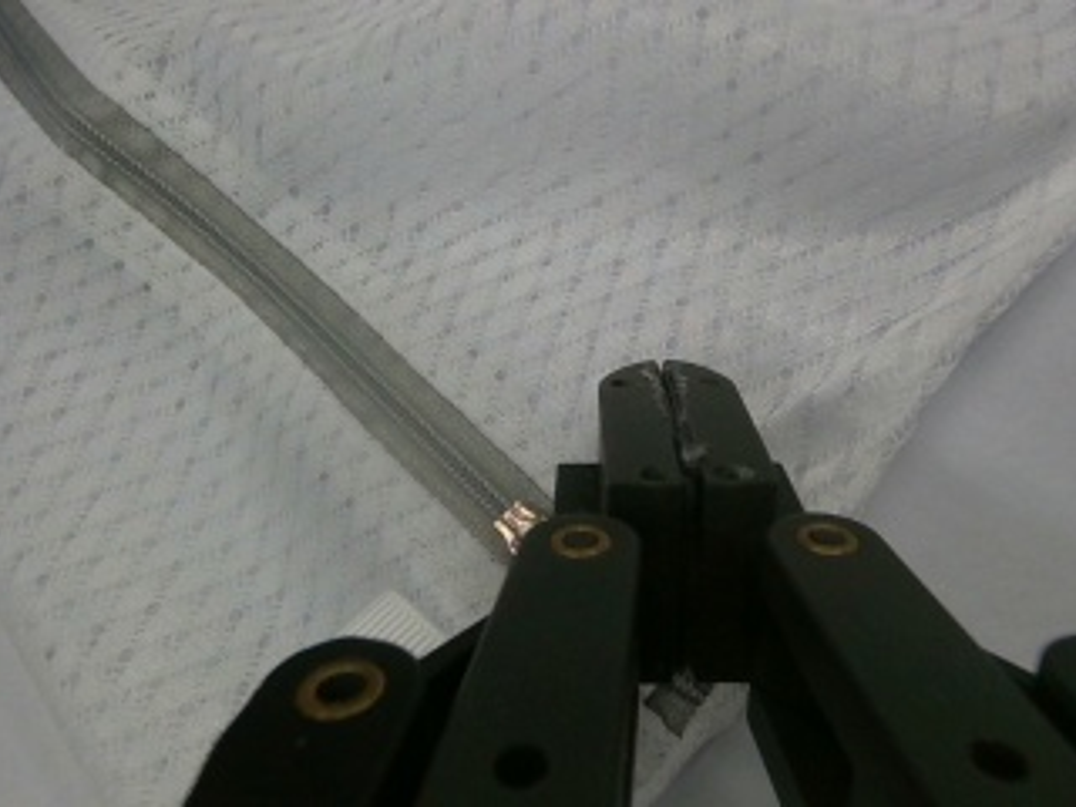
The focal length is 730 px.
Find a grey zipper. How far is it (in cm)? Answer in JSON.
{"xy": [472, 479], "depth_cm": 10.3}
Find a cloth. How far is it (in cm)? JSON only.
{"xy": [758, 189], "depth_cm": 12.3}
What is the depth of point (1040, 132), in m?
0.12
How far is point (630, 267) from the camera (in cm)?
11.4
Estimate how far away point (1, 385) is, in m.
0.15
